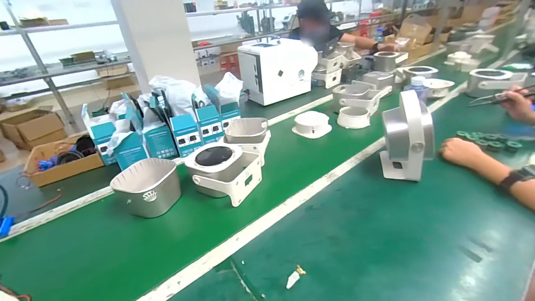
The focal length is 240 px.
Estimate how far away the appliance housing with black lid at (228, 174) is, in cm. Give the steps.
Opposite edges: (184, 164), (261, 164)
True size ≈ 22.6 cm
Size in the image = 261 - 184 = 77 px
Distance from the camera = focal length * true size / size in the image = 240 * 22.6 / 77 = 70.4 cm
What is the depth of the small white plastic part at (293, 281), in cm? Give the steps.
Opposite edges: (298, 273), (286, 287)
True size ≈ 3.5 cm
Size in the image = sqrt((298 - 286)^2 + (287 - 273)^2) = 18 px
Distance from the camera = focal length * true size / size in the image = 240 * 3.5 / 18 = 46.7 cm
